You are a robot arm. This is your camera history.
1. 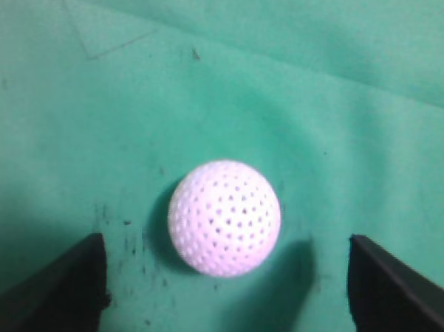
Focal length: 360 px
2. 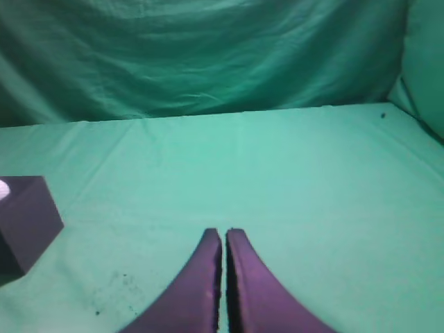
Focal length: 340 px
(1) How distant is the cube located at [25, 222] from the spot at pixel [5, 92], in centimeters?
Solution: ~46.1 centimetres
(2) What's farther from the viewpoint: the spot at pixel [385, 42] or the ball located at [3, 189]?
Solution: the spot at pixel [385, 42]
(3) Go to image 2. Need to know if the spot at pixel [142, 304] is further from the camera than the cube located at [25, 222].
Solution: no
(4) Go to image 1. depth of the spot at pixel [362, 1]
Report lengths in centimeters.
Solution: ~14.2 centimetres
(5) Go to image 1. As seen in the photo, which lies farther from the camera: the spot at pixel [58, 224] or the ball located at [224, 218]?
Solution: the spot at pixel [58, 224]
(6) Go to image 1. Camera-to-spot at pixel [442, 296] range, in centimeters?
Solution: ~8.1 centimetres
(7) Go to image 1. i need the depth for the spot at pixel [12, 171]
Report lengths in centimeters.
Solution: ~15.3 centimetres
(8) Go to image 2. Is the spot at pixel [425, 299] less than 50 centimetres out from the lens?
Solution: yes
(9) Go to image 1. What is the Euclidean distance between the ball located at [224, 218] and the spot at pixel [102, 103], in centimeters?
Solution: ~7.1 centimetres
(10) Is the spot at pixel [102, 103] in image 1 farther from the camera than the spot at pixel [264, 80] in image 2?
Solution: no
